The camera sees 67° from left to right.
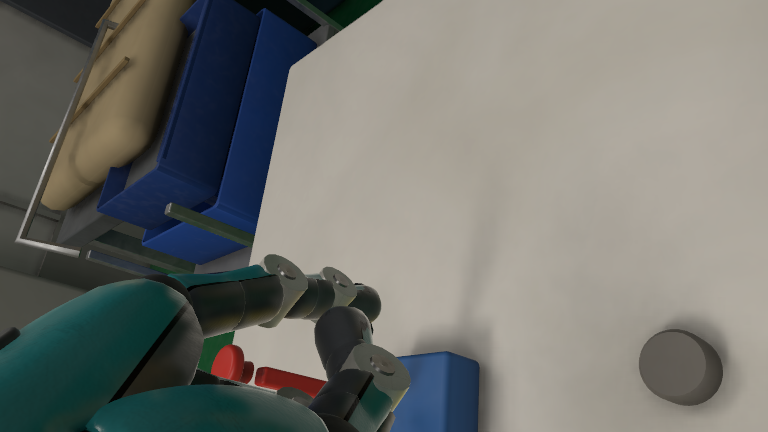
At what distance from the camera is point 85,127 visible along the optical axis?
1.978 m

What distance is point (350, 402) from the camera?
0.270 feet

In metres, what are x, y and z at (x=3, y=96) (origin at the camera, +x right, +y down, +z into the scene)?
(-2.088, -0.656, 3.207)

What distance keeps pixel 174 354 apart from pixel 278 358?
756mm

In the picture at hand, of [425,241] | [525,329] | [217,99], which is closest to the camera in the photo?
[525,329]

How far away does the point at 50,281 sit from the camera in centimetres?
278.4

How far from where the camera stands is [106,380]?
0.200 ft

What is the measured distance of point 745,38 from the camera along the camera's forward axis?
475 millimetres

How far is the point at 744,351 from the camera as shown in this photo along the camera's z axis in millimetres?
394

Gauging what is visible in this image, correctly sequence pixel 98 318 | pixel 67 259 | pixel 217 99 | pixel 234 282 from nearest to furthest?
pixel 98 318 < pixel 234 282 < pixel 217 99 < pixel 67 259

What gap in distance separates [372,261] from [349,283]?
23.45 inches

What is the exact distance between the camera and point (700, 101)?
48.4 cm

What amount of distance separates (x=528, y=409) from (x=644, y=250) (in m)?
0.164

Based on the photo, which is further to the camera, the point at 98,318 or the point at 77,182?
the point at 77,182

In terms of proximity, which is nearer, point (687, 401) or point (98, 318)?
point (98, 318)

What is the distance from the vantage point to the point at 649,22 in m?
0.550

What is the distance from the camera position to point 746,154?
0.441m

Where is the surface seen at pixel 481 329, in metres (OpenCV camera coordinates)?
(0.094, 0.109, 0.563)

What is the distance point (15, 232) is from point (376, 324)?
3.091 m

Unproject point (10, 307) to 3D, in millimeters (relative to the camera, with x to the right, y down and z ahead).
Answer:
(-1687, 413, 2640)

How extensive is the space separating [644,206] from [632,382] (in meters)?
0.144

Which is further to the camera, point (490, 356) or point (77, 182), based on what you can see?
point (77, 182)

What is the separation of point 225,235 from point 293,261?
0.760 meters
